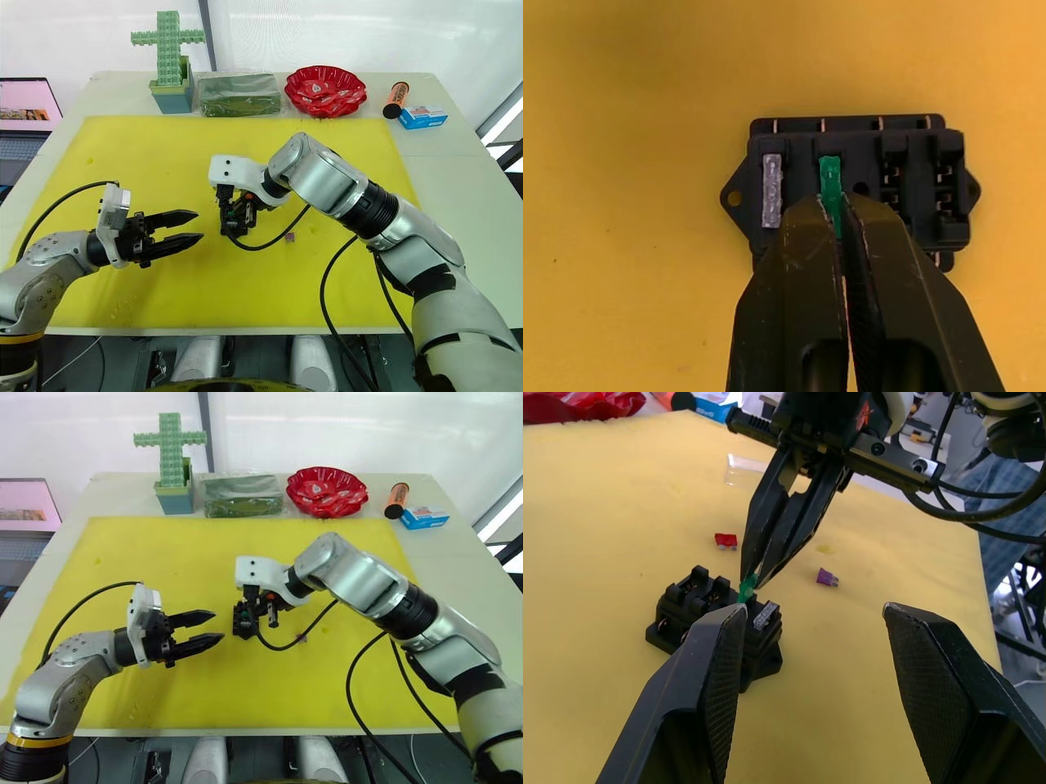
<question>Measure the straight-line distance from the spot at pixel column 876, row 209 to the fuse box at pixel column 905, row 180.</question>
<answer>4.4 cm.</answer>
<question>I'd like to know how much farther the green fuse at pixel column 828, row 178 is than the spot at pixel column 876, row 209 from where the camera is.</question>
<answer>2.1 cm.</answer>
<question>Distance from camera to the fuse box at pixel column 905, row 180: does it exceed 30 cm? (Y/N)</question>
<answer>N.</answer>
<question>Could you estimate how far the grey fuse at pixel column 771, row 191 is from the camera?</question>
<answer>12.2 cm.</answer>
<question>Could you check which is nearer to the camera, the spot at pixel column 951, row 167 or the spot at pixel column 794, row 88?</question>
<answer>The spot at pixel column 951, row 167.</answer>
